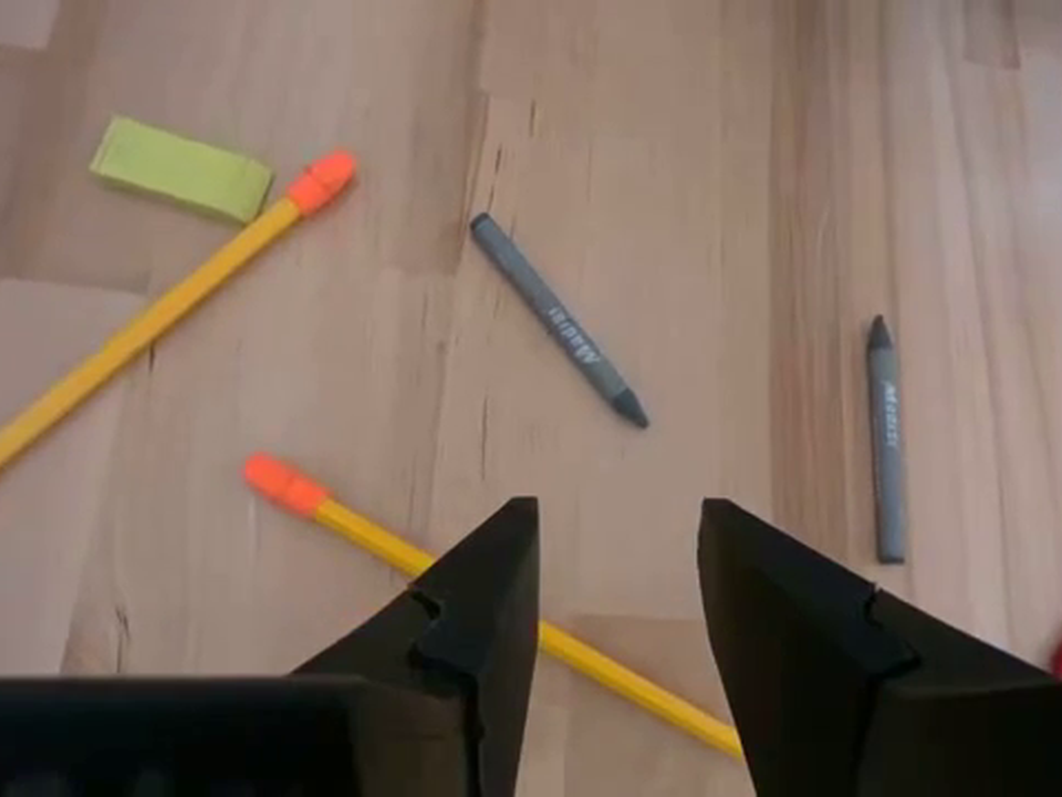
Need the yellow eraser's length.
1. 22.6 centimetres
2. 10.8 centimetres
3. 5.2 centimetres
3

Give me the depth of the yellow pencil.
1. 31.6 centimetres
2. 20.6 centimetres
2

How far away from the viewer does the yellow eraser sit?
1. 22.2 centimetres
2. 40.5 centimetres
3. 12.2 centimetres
1

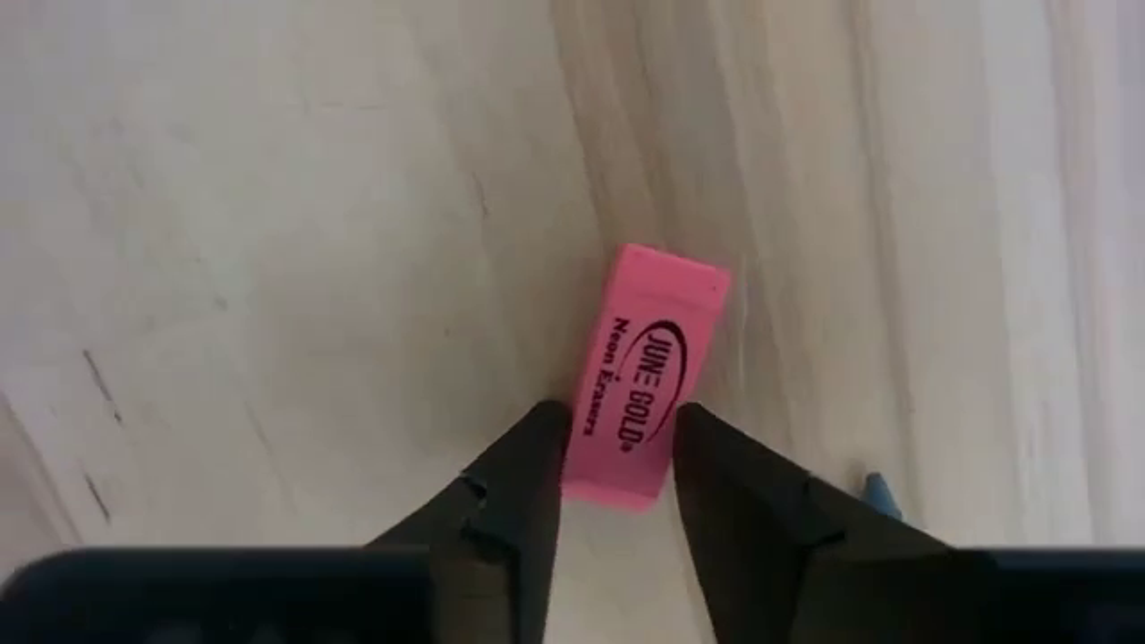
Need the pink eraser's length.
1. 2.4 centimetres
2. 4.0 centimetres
2

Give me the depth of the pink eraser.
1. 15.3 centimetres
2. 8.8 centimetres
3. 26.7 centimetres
2

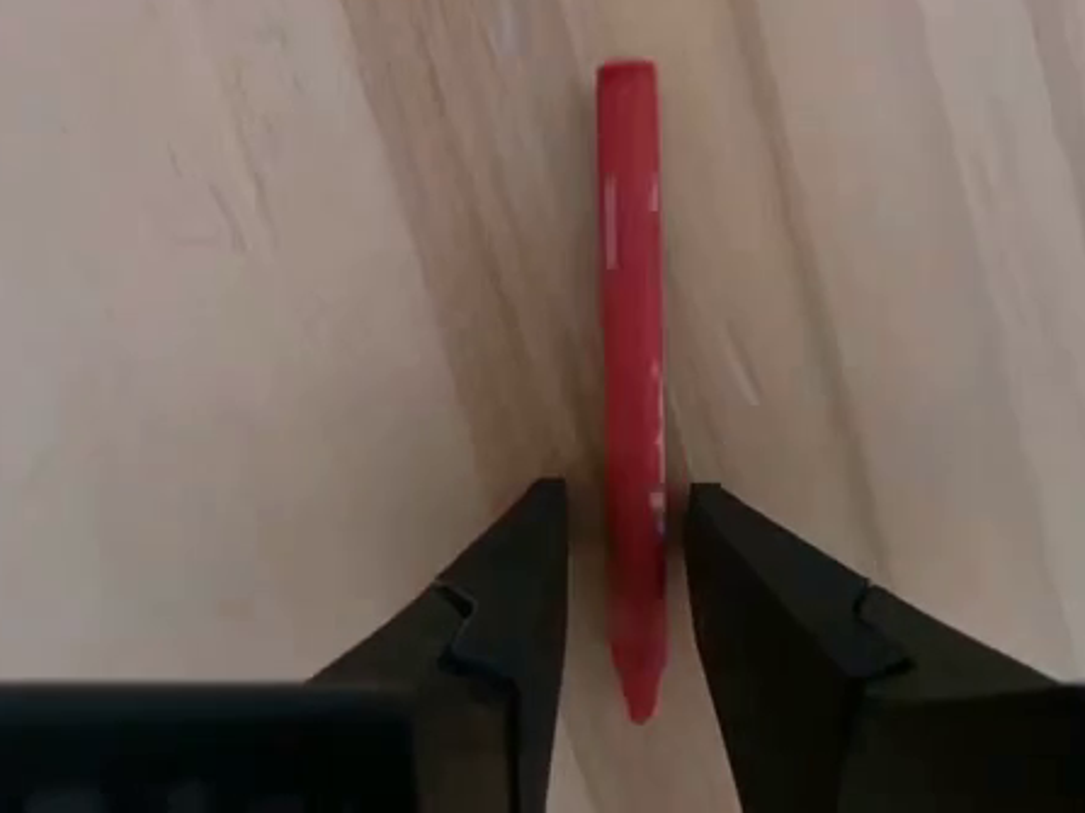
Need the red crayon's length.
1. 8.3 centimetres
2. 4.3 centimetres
1

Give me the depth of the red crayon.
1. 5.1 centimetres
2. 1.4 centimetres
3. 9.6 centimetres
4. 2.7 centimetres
3

